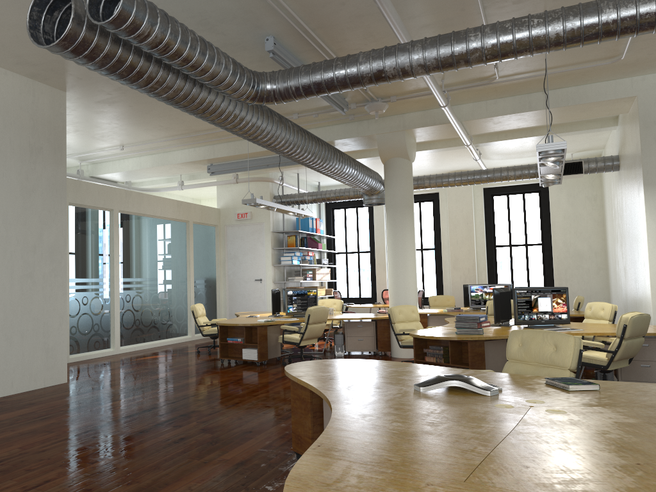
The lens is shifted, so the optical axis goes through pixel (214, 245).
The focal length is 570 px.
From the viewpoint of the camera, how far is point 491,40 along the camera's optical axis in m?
4.96

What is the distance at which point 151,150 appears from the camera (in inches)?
495

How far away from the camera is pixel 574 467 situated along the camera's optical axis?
2129 mm

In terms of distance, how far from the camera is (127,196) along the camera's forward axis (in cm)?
1239

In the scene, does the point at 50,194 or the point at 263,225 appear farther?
the point at 263,225

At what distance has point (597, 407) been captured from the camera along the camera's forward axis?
10.1ft

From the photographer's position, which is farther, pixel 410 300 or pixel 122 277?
pixel 122 277

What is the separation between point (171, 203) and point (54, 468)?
31.9 feet

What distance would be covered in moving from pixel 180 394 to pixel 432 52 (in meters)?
4.98

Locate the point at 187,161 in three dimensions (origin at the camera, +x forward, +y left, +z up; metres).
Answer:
(12.66, 0.60, 1.88)

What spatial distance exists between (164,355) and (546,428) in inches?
362

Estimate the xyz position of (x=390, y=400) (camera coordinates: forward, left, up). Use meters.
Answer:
(3.37, -1.04, -0.91)

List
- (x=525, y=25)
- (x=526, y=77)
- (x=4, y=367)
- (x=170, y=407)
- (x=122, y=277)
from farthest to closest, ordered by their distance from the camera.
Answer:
(x=122, y=277) → (x=526, y=77) → (x=4, y=367) → (x=170, y=407) → (x=525, y=25)

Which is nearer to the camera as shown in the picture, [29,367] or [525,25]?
[525,25]

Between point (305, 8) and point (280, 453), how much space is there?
461 cm

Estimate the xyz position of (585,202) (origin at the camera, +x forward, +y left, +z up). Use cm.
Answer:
(1466, -957, 113)

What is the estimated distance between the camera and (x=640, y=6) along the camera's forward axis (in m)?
4.42

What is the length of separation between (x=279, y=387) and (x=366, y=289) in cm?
1643

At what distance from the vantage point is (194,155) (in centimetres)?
1257

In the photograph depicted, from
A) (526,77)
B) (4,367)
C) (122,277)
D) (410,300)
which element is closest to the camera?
(4,367)

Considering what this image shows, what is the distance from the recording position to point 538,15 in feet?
15.8

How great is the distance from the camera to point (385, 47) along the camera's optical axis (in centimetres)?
548

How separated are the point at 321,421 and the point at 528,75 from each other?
680cm
